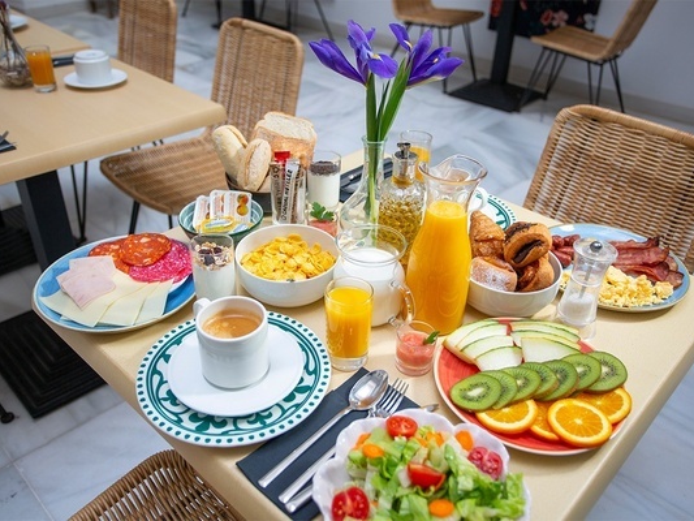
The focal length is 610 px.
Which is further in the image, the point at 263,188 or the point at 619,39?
the point at 619,39

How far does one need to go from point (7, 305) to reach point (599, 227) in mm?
2126

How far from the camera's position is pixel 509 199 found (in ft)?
10.5

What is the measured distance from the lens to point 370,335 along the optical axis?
108 cm

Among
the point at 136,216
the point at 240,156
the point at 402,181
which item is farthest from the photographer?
the point at 136,216

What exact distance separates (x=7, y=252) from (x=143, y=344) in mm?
1886

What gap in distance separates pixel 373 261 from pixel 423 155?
1.24 feet

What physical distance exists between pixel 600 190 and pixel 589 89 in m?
3.08

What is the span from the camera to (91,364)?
1.05 meters

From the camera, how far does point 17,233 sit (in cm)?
268

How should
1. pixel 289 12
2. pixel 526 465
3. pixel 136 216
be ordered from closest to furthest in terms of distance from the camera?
pixel 526 465 < pixel 136 216 < pixel 289 12

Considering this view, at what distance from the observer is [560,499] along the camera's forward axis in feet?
2.62

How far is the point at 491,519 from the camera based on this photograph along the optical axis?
711 mm

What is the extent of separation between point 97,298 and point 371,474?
0.64 m

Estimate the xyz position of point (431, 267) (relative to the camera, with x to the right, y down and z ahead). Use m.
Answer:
(0.14, 0.01, 1.03)

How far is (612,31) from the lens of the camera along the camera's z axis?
13.7 ft

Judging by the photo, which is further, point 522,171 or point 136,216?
point 522,171

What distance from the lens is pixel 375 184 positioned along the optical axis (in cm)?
121

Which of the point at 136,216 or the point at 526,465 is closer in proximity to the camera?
the point at 526,465

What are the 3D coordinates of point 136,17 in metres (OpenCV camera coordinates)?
(-0.89, -1.03, 2.58)

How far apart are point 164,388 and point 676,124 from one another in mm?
4255

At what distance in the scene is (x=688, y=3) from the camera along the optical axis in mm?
3882

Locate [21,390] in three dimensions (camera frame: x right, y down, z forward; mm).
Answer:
(-1051, 418, 1965)
